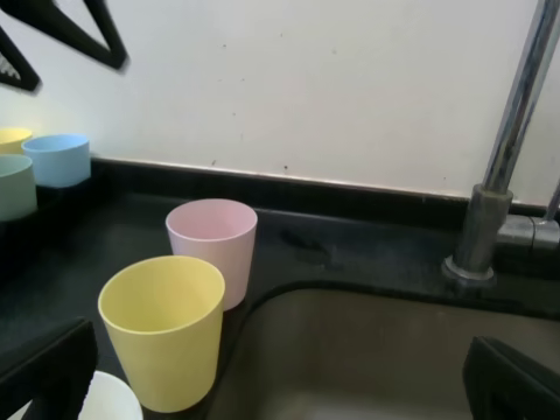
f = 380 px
Question: Out of the surface at (239, 60) and the surface at (47, 317), which is closer in?
Answer: That would be the surface at (47, 317).

Question: From the camera's point of view, which is nearer: the surface at (490, 386) or the surface at (547, 135)?
Answer: The closer one is the surface at (490, 386).

Question: distance camera the surface at (117, 104)
Answer: I'd say 50.9 centimeters.

Question: distance from camera to the surface at (382, 287)?
Answer: Estimated at 37.9 centimeters.

Question: Say how far the surface at (490, 386) is from the surface at (47, 317).
Answer: It's about 35.0 centimeters.

Question: Determine the distance from the surface at (117, 104) to the surface at (547, 135).
Answer: Roughly 53.4 centimeters in a straight line.

Question: Is the separation between the surface at (142, 83) and the camera under 30 centimeters? Reply YES or NO.
Answer: NO

Question: So how far is the surface at (239, 60) from the surface at (142, 83)?
Answer: Around 13.3 centimeters.

